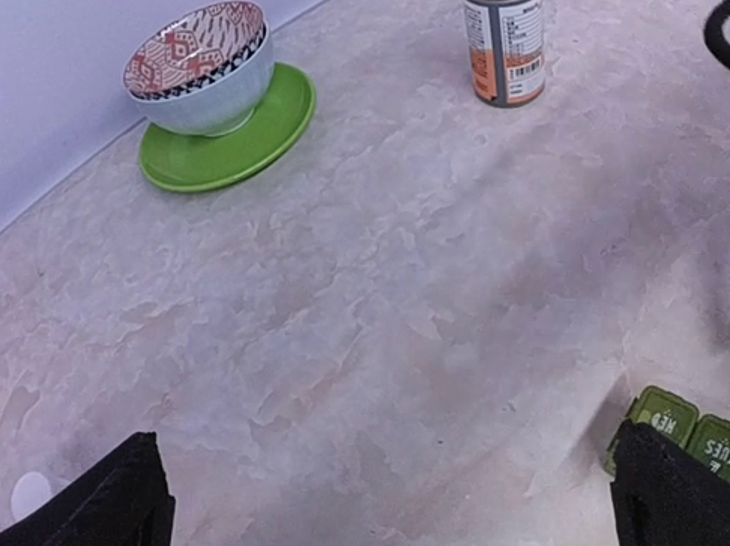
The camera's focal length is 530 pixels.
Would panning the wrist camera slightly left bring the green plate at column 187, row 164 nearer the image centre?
yes
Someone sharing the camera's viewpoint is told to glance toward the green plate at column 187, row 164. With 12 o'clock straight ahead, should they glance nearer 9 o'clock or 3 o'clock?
9 o'clock
